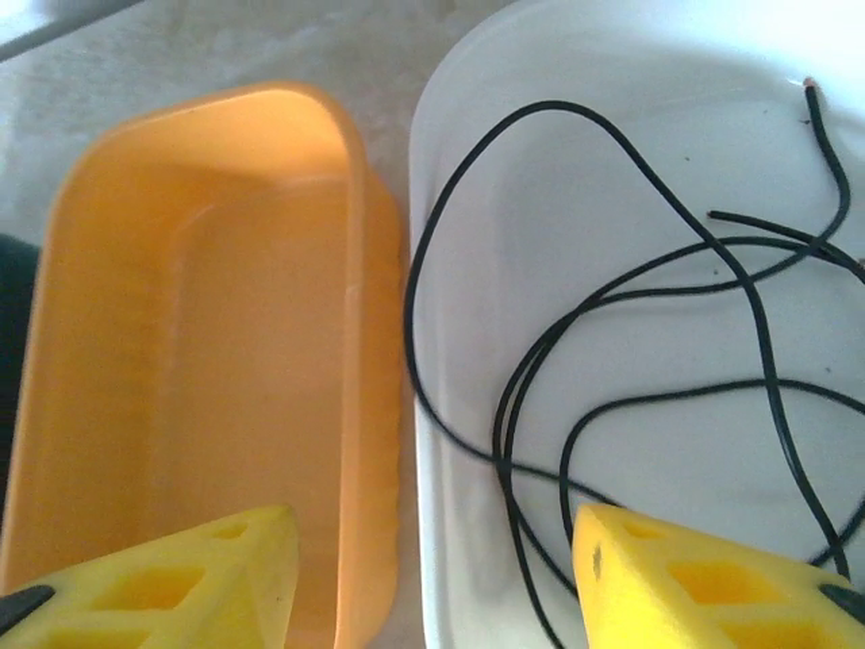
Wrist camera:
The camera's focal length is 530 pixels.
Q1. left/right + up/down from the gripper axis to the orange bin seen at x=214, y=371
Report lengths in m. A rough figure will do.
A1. Left 0.11 metres; down 0.07 metres.

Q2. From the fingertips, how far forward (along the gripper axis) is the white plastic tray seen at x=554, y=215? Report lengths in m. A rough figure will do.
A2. 0.15 metres.

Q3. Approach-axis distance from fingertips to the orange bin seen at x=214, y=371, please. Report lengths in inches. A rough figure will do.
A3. 7 inches.

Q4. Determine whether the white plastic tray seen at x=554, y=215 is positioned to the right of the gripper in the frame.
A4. Yes.

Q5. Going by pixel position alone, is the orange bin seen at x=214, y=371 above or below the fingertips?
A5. Above.

